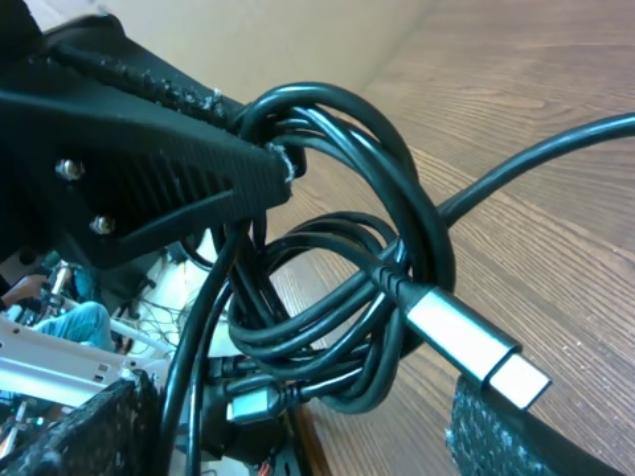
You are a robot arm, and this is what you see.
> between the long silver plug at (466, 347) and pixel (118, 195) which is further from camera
Probably pixel (118, 195).
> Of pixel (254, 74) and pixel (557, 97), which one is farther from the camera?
Pixel (254, 74) lies farther out.
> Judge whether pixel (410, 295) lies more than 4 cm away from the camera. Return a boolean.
true
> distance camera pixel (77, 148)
The camera is 11 cm from pixel (77, 148).
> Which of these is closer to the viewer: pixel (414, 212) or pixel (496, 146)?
Pixel (414, 212) is closest.
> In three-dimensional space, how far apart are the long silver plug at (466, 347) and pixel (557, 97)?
Around 53 cm, point to point.
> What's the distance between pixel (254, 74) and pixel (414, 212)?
My estimate is 84 cm.
